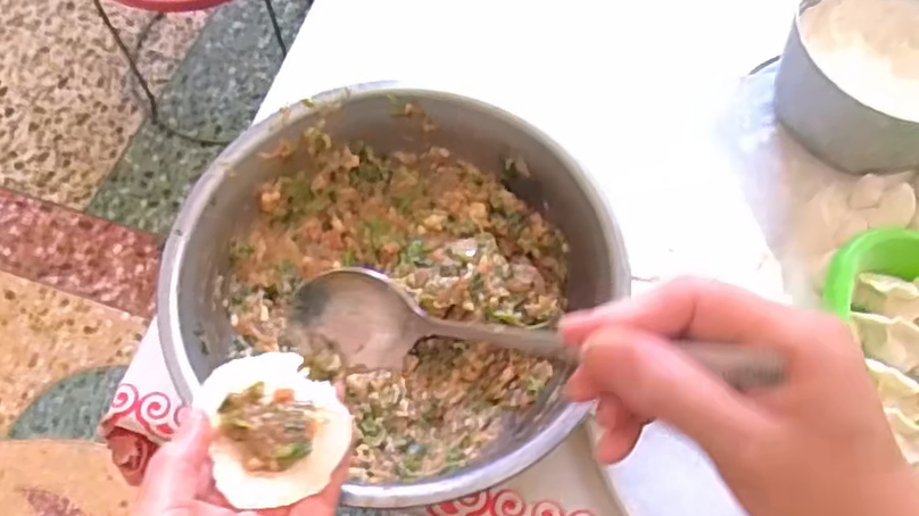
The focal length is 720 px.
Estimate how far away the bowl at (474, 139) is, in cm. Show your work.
Edges: (157, 292), (629, 292)
True size ~ 26.7 cm
Size in the image = 629 - 157 = 472 px
Depth = focal length * true size / size in the image = 720 * 26.7 / 472 = 40.7 cm
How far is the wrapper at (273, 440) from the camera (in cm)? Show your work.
Edges: (194, 405), (345, 405)
True size ~ 6.8 cm
Size in the image = 345 - 194 = 151 px
Depth = focal length * true size / size in the image = 720 * 6.8 / 151 = 32.4 cm
